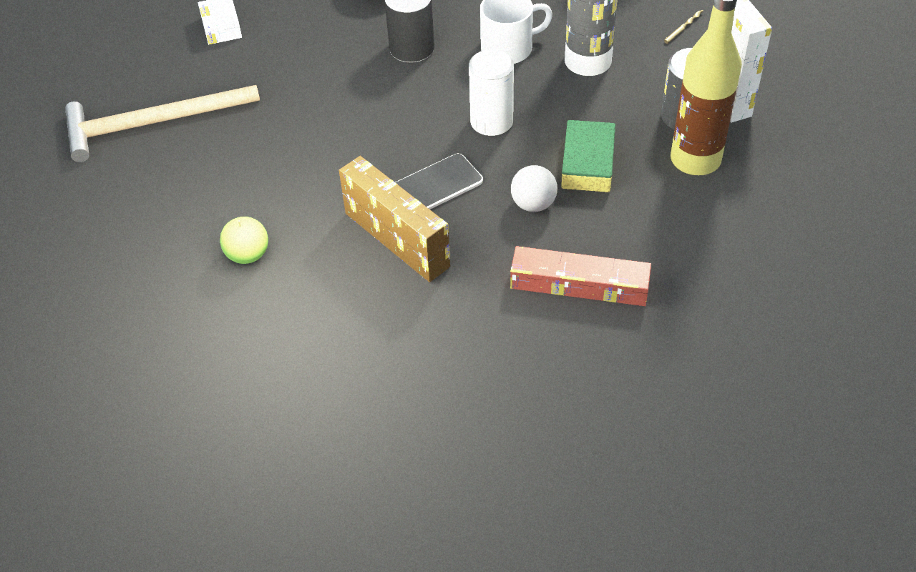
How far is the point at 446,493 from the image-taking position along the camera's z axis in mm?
1419

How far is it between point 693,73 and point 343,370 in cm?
62.3

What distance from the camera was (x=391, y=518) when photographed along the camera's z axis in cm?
140.0

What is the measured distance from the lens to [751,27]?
167.3 centimetres

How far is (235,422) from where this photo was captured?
4.888 feet

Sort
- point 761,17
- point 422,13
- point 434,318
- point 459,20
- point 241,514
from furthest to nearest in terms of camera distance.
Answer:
point 459,20, point 422,13, point 761,17, point 434,318, point 241,514

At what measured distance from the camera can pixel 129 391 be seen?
1524 mm

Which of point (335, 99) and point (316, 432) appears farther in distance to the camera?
point (335, 99)

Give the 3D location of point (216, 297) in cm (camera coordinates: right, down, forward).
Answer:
(-33.4, 1.5, 161.7)

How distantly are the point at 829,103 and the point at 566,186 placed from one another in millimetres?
453

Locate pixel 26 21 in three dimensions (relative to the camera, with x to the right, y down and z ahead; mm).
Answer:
(-738, -452, 2002)

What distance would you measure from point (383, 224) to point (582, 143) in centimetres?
33.2

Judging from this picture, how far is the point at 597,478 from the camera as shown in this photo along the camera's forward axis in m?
1.43

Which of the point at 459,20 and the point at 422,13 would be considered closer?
the point at 422,13

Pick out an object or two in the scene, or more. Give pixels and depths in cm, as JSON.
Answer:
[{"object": "box", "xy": [580, 276], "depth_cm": 157.3}]

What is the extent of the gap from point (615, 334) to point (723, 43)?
1.364 feet

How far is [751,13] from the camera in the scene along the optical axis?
5.550 feet

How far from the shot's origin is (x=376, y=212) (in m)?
1.62
